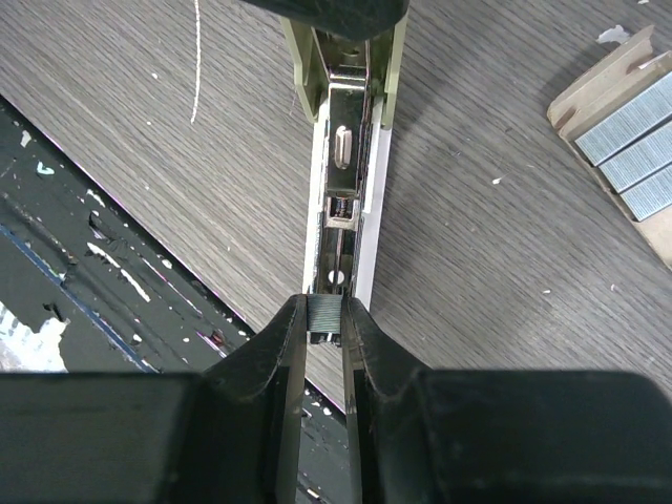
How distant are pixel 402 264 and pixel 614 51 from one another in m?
0.105

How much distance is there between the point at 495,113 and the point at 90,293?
0.230 meters

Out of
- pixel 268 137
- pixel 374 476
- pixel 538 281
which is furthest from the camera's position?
pixel 268 137

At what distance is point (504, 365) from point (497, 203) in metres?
0.070

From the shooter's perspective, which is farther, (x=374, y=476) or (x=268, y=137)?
(x=268, y=137)

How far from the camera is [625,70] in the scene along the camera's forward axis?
14.5 cm

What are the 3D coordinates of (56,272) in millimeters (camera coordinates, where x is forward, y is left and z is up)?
(241, 162, -9)

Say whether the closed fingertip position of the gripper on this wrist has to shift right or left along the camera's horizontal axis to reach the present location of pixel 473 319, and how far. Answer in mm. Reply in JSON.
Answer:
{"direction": "right", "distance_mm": 64}

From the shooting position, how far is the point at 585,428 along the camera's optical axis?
0.103 ft

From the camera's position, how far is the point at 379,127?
14.1 cm

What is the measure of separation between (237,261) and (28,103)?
15.4cm

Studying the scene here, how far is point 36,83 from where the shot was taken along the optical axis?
22.6 centimetres

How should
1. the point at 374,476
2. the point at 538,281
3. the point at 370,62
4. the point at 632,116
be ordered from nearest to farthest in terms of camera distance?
1. the point at 374,476
2. the point at 370,62
3. the point at 632,116
4. the point at 538,281

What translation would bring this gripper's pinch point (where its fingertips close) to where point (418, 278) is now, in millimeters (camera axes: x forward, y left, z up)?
(32, -41, 8)

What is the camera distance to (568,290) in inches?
6.49

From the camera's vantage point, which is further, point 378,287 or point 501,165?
point 378,287

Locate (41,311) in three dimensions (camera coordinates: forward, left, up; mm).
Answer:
(248, 175, -33)

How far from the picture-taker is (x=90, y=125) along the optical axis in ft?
0.720

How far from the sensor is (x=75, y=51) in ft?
0.705

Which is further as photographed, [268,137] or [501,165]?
[268,137]

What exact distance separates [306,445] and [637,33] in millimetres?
225

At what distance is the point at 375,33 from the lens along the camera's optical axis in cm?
6.7

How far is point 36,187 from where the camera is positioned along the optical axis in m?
0.237

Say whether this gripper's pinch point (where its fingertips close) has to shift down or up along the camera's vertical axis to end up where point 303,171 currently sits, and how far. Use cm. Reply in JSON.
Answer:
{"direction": "up", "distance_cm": 5.7}

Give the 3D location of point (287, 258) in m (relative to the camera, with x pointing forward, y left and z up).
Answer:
(0.198, 0.021, -0.001)

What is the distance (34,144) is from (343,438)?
0.236 metres

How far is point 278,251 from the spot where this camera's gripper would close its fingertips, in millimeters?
58
